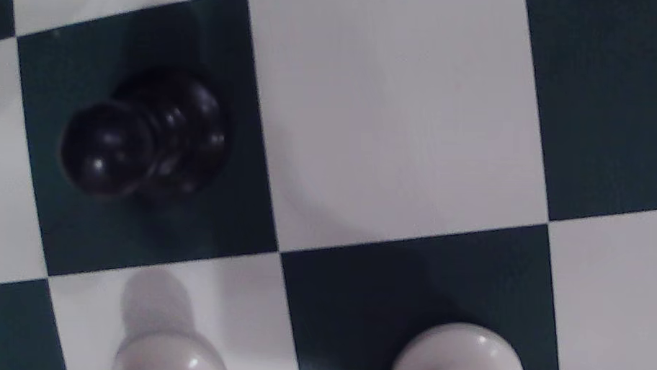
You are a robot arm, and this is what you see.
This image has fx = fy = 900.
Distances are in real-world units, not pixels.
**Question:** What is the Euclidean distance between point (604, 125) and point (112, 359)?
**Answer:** 79 mm.

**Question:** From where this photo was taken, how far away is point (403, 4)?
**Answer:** 117 mm.

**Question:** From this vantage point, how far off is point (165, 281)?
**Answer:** 126 mm.

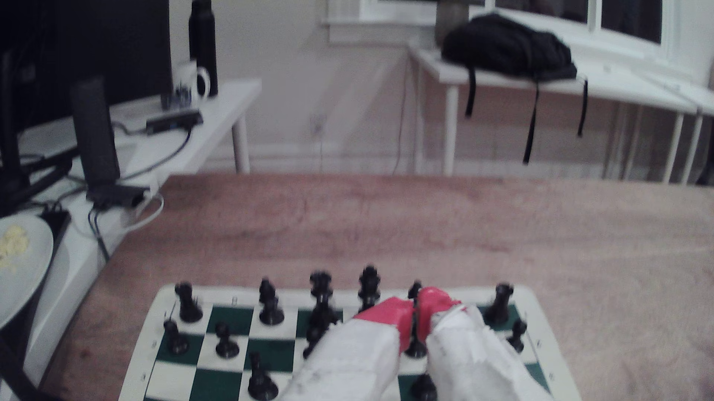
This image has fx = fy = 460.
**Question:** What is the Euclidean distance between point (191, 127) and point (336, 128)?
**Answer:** 1341 mm.

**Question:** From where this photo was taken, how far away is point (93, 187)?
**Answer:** 515 mm.

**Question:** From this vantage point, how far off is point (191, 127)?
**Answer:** 734 mm.

